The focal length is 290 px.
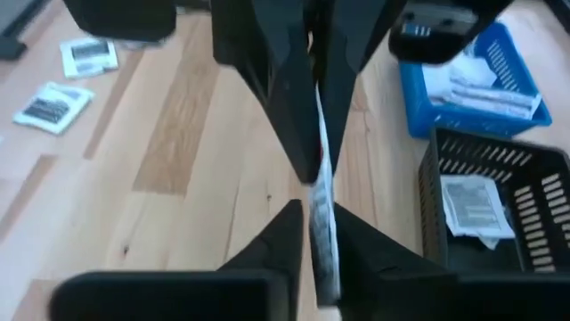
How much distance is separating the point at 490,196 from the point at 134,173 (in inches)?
12.02

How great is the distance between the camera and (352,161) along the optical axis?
0.273 meters

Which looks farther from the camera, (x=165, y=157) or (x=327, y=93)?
(x=165, y=157)

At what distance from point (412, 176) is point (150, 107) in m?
0.264

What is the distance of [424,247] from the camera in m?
0.227

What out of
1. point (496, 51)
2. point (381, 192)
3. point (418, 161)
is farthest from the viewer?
point (496, 51)

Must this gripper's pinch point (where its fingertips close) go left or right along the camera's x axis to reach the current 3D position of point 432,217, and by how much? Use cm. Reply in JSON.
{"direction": "right", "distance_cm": 9.9}

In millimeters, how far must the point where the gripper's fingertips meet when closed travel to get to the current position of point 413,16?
110

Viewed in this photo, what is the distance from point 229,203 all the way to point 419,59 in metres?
0.172

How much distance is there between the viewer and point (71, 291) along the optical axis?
35 millimetres

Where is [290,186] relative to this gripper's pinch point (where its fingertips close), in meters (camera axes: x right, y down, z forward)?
(-0.007, 0.003, 0.145)

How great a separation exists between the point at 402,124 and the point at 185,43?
0.265 m

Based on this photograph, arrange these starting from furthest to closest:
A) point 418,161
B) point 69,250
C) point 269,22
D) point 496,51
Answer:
point 496,51, point 418,161, point 69,250, point 269,22

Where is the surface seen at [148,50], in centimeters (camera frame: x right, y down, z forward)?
(-15.9, -12.8, 33.0)

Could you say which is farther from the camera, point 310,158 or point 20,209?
point 20,209

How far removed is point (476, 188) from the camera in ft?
0.812

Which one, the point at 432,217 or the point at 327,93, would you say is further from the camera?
the point at 432,217

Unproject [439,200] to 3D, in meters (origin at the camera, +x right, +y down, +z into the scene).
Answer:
(0.109, 0.027, 0.204)

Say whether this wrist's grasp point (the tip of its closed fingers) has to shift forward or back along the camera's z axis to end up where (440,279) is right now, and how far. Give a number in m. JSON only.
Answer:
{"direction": "back", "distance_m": 0.070}

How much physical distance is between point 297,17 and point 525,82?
0.963 ft

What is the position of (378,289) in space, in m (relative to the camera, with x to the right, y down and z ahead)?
(0.019, 0.026, 0.058)

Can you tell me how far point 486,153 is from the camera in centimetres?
24.5

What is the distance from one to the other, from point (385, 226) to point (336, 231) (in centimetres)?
17.8

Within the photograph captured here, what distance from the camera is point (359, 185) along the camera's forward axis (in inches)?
10.24

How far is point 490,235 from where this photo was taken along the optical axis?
0.228m

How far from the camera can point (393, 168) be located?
10.75 inches

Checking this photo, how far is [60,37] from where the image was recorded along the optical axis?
0.328 meters
